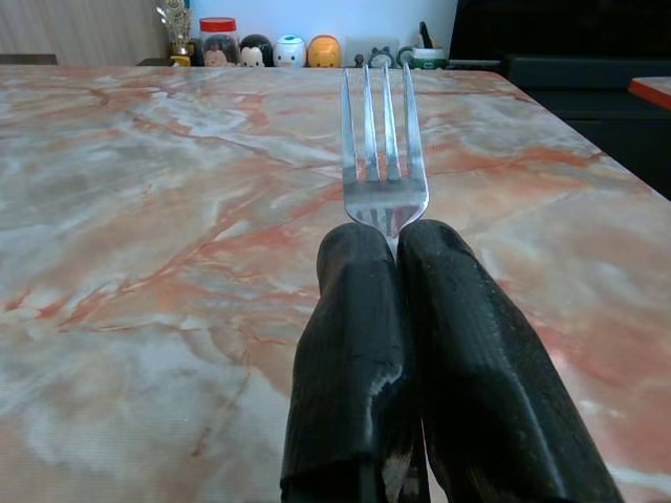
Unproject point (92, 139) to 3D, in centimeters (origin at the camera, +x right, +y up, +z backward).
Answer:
(-23.7, 10.6, -40.9)

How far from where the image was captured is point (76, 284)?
0.761ft

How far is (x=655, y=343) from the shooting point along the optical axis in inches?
7.91

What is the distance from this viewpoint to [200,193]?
12.58 inches

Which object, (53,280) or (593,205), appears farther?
(593,205)

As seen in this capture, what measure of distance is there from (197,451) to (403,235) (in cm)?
11.7

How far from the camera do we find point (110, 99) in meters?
0.519

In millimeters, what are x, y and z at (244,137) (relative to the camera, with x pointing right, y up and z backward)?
(-90, 109, -415)

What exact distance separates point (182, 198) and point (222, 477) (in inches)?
8.54

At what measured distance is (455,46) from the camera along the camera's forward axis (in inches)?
44.05

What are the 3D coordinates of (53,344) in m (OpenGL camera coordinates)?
(-0.131, -0.045, -0.196)

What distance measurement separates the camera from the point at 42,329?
0.668 ft

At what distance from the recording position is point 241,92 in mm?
548

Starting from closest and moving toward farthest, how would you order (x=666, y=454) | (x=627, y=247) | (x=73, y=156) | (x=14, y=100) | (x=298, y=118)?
(x=666, y=454) → (x=627, y=247) → (x=73, y=156) → (x=298, y=118) → (x=14, y=100)

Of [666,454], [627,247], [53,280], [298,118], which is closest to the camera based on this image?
[666,454]

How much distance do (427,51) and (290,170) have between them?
949mm

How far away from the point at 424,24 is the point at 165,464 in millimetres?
1222

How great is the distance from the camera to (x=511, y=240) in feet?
0.887

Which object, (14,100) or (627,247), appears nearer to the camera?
(627,247)

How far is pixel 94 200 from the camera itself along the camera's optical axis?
310 millimetres

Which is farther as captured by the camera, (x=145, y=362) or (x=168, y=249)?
(x=168, y=249)

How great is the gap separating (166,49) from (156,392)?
120.3 centimetres

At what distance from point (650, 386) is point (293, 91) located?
0.499 m
